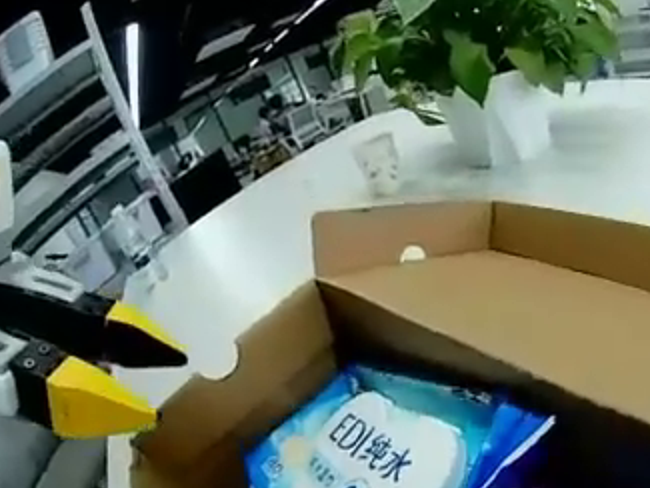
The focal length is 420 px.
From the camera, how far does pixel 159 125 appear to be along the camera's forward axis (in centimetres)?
616.7

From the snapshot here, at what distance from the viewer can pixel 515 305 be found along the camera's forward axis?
0.593 ft

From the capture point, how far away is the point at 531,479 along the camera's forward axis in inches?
4.48

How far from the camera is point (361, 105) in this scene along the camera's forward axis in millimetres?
5225

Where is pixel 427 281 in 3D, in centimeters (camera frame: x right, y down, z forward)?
(5.8, 2.1, 23.5)

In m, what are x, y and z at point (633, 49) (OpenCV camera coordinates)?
(1.984, -1.517, 2.180)

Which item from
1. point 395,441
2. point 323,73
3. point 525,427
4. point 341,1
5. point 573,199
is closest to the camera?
point 525,427

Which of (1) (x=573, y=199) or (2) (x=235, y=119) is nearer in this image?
(1) (x=573, y=199)

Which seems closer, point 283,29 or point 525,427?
point 525,427

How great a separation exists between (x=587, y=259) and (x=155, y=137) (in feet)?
22.25

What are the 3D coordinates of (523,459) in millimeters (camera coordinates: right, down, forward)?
(58, 66, 106)

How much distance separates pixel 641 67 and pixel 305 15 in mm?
5008

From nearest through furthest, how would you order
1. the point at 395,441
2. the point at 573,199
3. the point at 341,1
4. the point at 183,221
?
the point at 395,441
the point at 573,199
the point at 183,221
the point at 341,1

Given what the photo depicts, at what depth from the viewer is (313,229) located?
0.26 meters

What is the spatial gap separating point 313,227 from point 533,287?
0.440ft

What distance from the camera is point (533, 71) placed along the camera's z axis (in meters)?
0.41

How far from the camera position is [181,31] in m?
4.67

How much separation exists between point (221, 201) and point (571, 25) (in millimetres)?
2470

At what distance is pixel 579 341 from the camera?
5.28 inches

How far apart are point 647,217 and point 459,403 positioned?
0.922 ft

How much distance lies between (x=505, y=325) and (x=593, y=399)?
0.211ft

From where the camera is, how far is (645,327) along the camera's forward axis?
14.3cm

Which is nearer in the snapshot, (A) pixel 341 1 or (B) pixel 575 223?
(B) pixel 575 223
